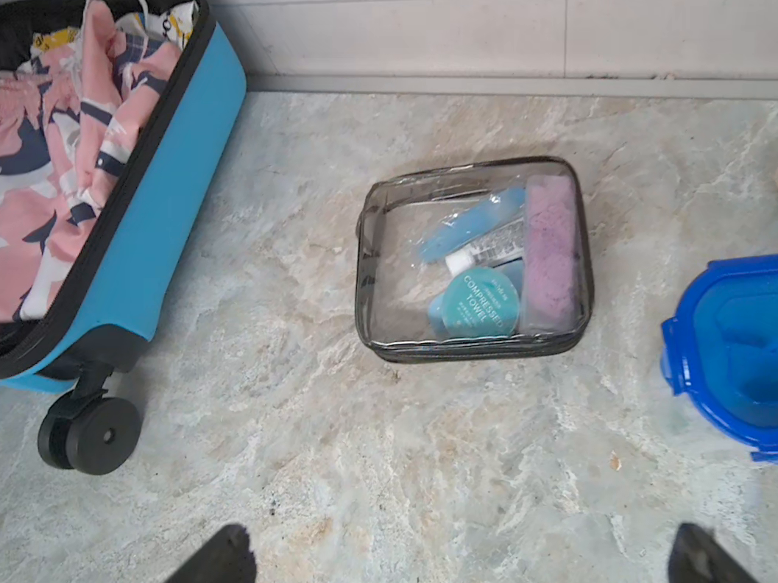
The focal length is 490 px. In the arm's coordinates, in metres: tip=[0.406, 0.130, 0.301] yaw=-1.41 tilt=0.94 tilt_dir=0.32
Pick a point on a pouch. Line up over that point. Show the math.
Pouch: pixel (471, 260)
Where the gripper would land: (530, 536)
Gap right in the image: about -0.036 m
Gap up in the image: about 0.199 m
Image right, in the arm's axes = (cos(yaw), sin(yaw)) = (cos(-1.41), sin(-1.41)) = (0.160, -0.987)
Image up, in the arm's axes = (-sin(yaw), cos(yaw)) = (0.987, 0.160)
Move = gap right * image right + gap up * image up = -0.036 * (0.160, -0.987) + 0.199 * (0.987, 0.160) = (0.191, 0.067) m
Target = tip + move = (0.406, 0.130) + (0.191, 0.067) = (0.597, 0.197) m
Length of the move = sqrt(0.191^2 + 0.067^2) = 0.202 m
Lined up to begin with (within 0.02 m)? 0.202 >= 0.02, so no
